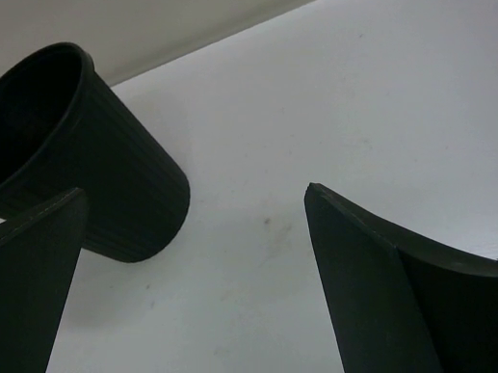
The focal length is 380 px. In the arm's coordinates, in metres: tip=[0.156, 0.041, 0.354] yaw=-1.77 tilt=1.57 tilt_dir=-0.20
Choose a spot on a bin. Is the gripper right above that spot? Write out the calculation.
Bin: at (66, 161)
Spot straight below the gripper: (371, 353)
Error right in the image ~ -0.215 m
Error up in the image ~ 0.161 m
Image right, in the arm's axes = (cos(yaw), sin(yaw)) = (cos(-1.77), sin(-1.77)) = (-0.198, -0.980)
Image up, in the arm's axes = (-sin(yaw), cos(yaw)) = (0.980, -0.198)
Move = error right * image right + error up * image up = -0.215 * (-0.198, -0.980) + 0.161 * (0.980, -0.198) = (0.200, 0.179) m
Target = tip + move = (0.156, 0.041) + (0.200, 0.179) = (0.356, 0.220) m
Distance to move = sqrt(0.200**2 + 0.179**2) = 0.268 m
Lined up (within 0.02 m)? 0.268 >= 0.02, so no
